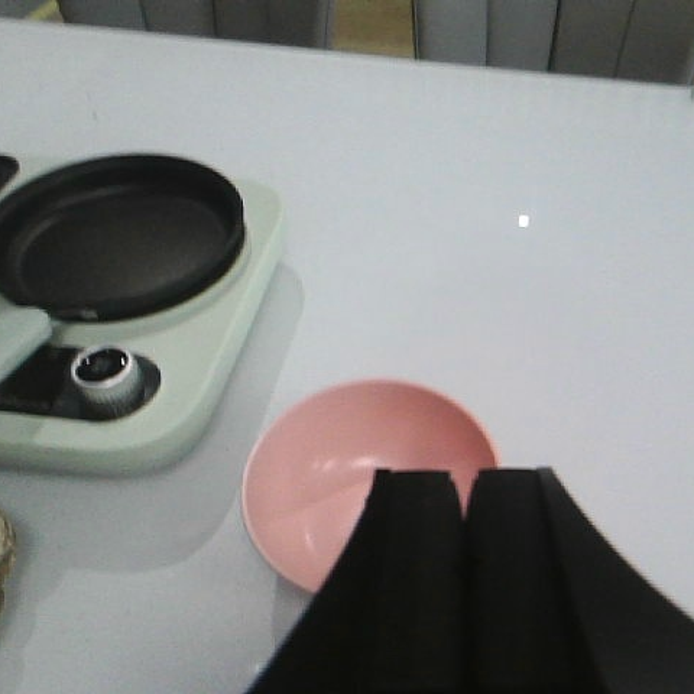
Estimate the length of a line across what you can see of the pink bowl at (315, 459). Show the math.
Real size ≈ 13.2 cm
Edges: (248, 529), (463, 410)
Size in the image = sqrt((463 - 248)^2 + (529 - 410)^2) = 246 px
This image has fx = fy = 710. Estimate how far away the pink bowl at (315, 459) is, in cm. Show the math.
Distance = focal length * real size / size in the image = 710 * 13.2 / 246 = 38.1 cm
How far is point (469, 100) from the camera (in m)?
0.770
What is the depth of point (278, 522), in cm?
38.5
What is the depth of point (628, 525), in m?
0.430
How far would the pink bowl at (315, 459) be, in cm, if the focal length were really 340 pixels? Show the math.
Distance = focal length * real size / size in the image = 340 * 13.2 / 246 = 18.2 cm
